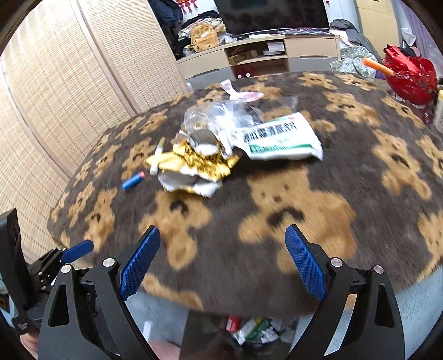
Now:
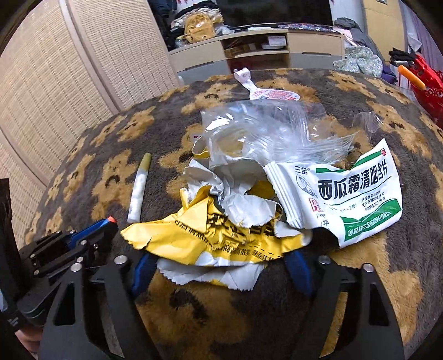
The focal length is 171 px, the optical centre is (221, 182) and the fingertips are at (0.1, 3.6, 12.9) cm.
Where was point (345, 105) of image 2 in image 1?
[301, 97]
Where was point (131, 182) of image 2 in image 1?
[152, 155]
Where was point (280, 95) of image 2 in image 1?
[251, 96]
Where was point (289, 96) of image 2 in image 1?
[256, 96]
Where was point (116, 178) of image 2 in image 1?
[140, 154]
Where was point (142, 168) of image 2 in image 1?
[159, 145]
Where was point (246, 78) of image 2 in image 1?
[228, 86]
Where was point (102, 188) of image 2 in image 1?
[130, 162]
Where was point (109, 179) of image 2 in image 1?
[135, 156]
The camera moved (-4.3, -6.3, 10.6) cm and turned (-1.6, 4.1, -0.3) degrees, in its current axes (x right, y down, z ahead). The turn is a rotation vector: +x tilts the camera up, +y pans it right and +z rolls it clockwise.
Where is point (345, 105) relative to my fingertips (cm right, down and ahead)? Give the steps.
Match in image 1: (301, 97)
Lens distortion: too large to triangulate
Depth by eye: about 18.5 cm
Right of the camera: about 18.6 cm
Down from the camera: about -11.4 cm
Offset = (right, down, depth) - fingertips = (18.6, -11.4, 18.5) - (0.1, 3.6, 12.9) = (18.5, -15.0, 5.6) cm
Between the fingers? no
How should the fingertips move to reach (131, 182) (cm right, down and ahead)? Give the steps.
Match in image 1: (152, 155)
Lens distortion: too large to triangulate
Depth by eye: about 19.4 cm
Right of the camera: about -11.2 cm
Down from the camera: about 0.1 cm
Offset = (right, down, depth) - fingertips = (-11.2, 0.1, 19.4) - (0.1, 3.6, 12.9) = (-11.3, -3.5, 6.5) cm
Between the fingers? no
